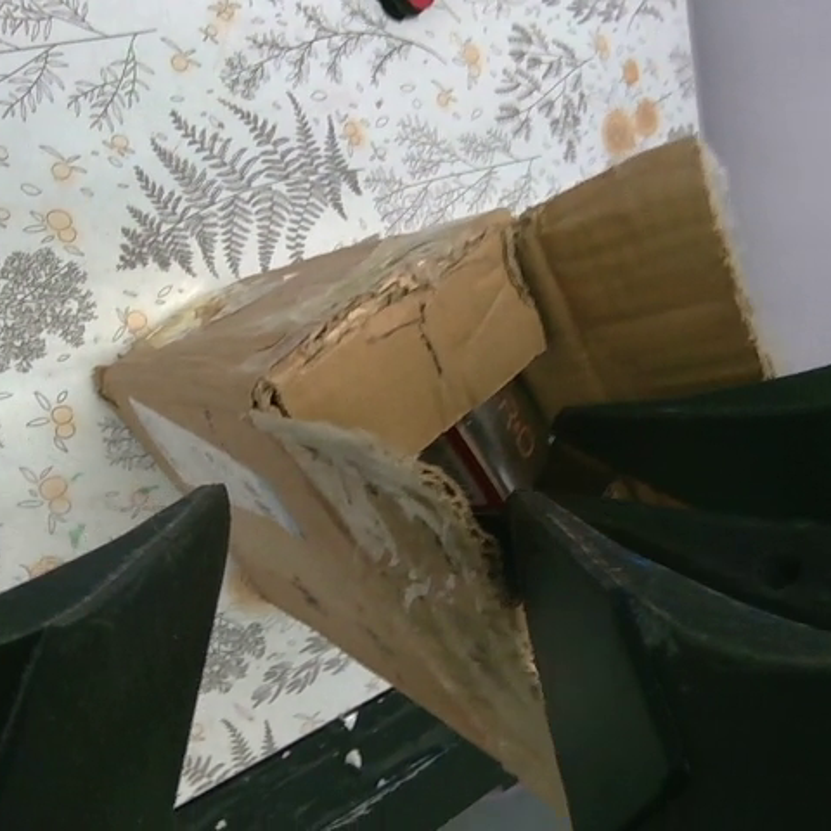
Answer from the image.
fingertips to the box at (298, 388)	1.5 inches
